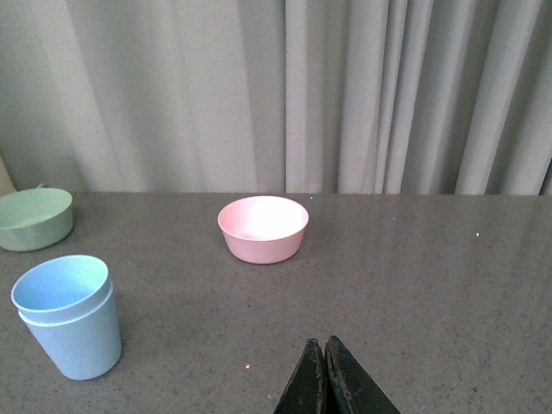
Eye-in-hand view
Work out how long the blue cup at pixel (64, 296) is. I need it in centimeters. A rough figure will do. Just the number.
11
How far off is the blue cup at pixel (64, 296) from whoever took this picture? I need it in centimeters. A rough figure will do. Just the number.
38
